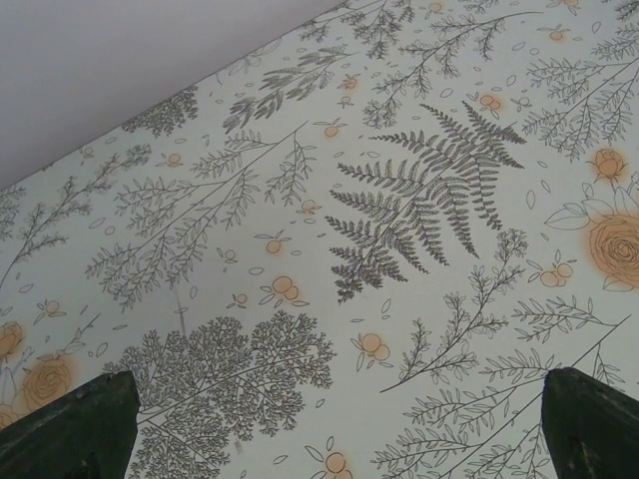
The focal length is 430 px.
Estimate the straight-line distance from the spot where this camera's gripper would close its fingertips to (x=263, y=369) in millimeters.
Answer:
146

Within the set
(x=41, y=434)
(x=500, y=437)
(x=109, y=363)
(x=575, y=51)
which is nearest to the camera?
(x=41, y=434)

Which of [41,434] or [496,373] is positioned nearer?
[41,434]

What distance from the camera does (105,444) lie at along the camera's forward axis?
0.084 meters

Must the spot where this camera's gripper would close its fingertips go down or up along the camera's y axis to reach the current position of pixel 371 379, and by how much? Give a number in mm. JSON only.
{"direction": "down", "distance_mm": 39}

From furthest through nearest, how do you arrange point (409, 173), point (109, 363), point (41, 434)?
1. point (409, 173)
2. point (109, 363)
3. point (41, 434)

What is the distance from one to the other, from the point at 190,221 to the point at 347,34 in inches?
7.07

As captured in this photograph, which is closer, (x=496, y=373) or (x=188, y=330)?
(x=496, y=373)

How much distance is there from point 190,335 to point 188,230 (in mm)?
66

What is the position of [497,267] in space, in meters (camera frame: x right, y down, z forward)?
(0.100, 0.016, 0.240)

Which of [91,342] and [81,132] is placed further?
[81,132]

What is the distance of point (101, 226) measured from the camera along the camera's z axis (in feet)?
0.907

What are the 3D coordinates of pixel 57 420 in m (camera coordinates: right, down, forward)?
(-0.043, 0.030, 0.071)

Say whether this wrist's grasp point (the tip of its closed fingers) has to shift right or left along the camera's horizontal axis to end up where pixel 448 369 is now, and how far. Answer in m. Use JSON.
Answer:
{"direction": "right", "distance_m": 0.063}

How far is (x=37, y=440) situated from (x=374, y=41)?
0.315m

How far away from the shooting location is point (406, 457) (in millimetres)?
209

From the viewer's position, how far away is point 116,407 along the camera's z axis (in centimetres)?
8.8

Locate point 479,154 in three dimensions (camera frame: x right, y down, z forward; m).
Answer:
(0.101, -0.054, 0.269)

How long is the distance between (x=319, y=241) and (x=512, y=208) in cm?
11.6

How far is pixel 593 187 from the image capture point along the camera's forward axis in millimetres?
253

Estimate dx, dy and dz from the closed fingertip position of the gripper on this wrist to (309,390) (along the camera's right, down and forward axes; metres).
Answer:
(-0.009, 0.045, 0.130)

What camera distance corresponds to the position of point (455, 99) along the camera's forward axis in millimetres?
287

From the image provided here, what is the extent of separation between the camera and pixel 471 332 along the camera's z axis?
0.228 meters

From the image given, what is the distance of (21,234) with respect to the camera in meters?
0.280

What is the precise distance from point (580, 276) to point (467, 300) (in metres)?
0.064

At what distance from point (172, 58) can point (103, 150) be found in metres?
0.081

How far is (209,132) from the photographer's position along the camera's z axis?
297 millimetres
